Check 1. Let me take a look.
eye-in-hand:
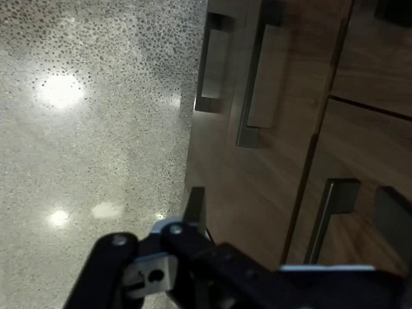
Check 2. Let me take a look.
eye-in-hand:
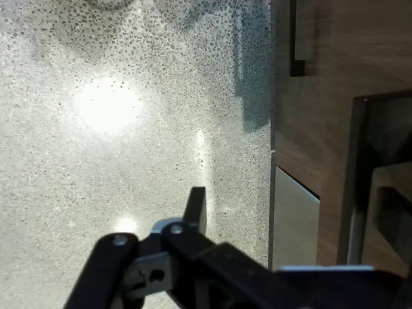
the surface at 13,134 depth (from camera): 31.0 inches
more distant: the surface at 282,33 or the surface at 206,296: the surface at 282,33
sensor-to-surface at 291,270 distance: 3.6 inches
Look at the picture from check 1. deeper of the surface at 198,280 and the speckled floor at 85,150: the speckled floor at 85,150
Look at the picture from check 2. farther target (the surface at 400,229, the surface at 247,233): the surface at 247,233
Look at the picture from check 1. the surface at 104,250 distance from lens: 4.1 inches
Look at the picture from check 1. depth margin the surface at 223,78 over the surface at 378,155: 16.6 inches
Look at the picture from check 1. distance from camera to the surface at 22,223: 38.0 inches
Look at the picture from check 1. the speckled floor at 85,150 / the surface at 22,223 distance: 11.1 inches
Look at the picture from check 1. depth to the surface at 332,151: 12.9 inches
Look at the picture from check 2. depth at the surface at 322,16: 22.9 inches
